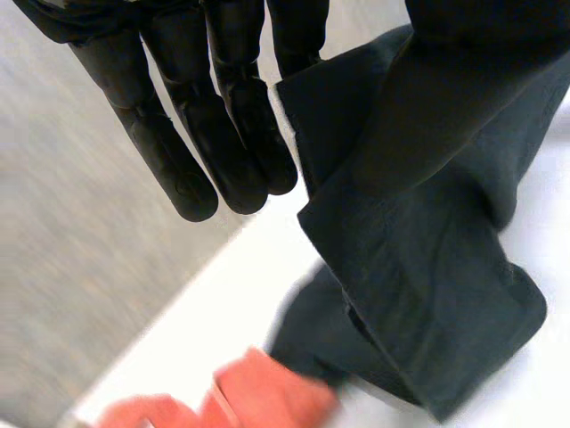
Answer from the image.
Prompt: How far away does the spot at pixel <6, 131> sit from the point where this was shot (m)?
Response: 0.577m

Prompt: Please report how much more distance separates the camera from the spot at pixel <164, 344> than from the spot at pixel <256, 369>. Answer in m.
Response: 0.244m

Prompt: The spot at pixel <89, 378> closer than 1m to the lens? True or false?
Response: true

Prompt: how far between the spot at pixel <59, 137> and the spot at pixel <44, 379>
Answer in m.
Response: 0.444m

